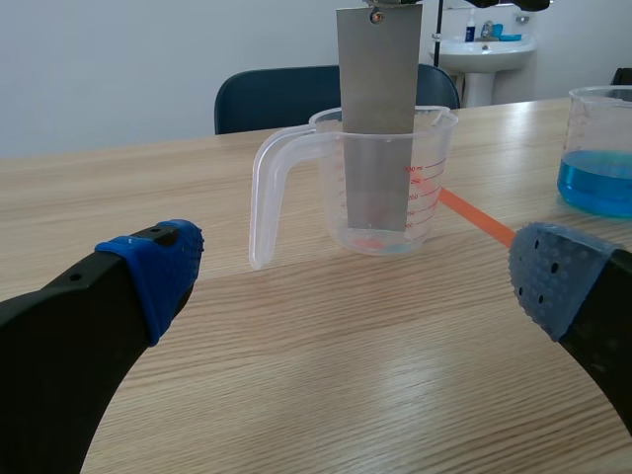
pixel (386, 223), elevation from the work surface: 3.1cm.
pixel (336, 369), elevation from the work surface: 0.0cm.
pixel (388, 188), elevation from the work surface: 5.6cm.
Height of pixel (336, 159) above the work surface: 7.1cm.
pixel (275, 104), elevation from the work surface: 3.1cm.
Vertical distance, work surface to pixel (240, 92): 5.3cm.
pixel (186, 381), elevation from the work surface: 0.0cm.
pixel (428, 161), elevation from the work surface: 7.0cm.
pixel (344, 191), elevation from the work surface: 5.1cm.
